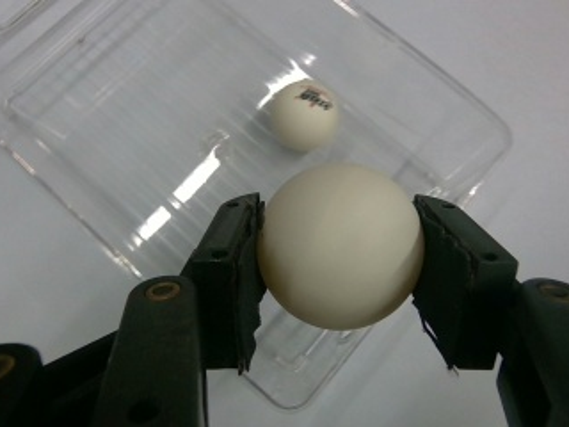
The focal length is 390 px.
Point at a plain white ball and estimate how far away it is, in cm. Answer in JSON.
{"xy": [304, 107], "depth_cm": 20.5}
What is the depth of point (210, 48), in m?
0.259
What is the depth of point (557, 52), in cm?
26.8
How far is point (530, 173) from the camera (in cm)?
25.2
